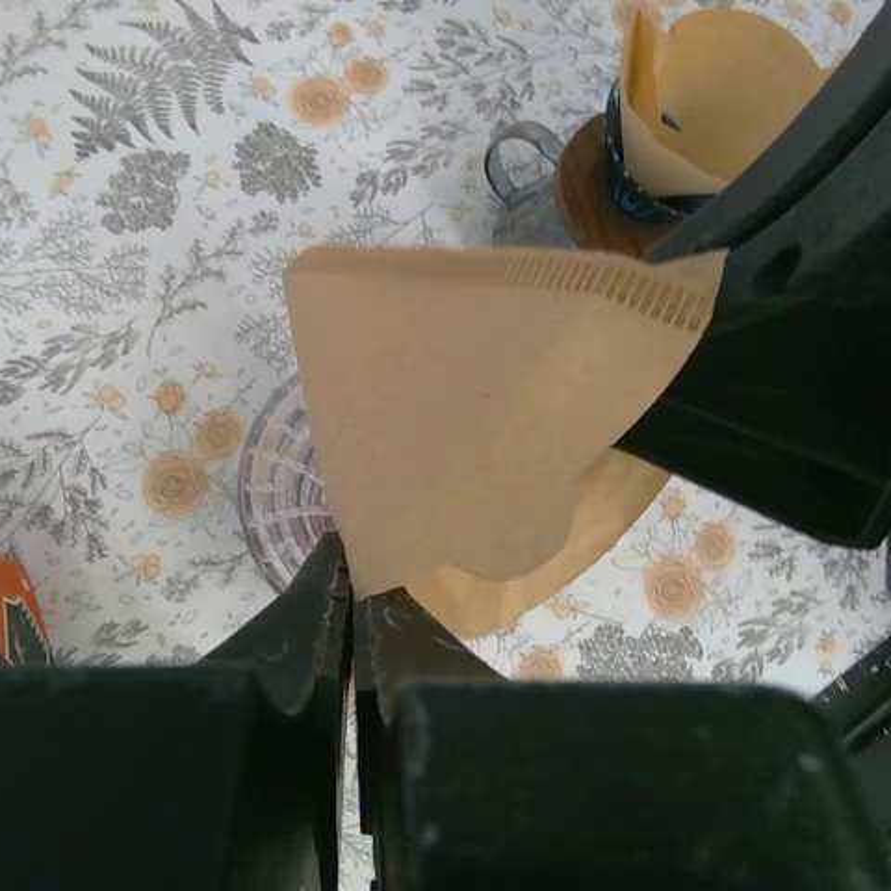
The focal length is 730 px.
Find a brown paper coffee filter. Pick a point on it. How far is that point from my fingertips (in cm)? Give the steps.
Where the fingertips would meet: at (349, 546), depth ≈ 14.9 cm
Brown paper coffee filter: at (474, 375), depth ≈ 12.6 cm
Ahead = object depth − fingertip depth = 12.6 − 14.9 = -2.3 cm
Right of the fingertips ≈ 2.2 cm
Down from the fingertips ≈ -3.3 cm
Straight-line distance = √(ahead² + right² + down²) = √((-2.3)² + 2.2² + (-3.3)²) = 4.6 cm
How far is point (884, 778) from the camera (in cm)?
46.0
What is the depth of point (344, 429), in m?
0.14
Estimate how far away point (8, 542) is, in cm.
43.0
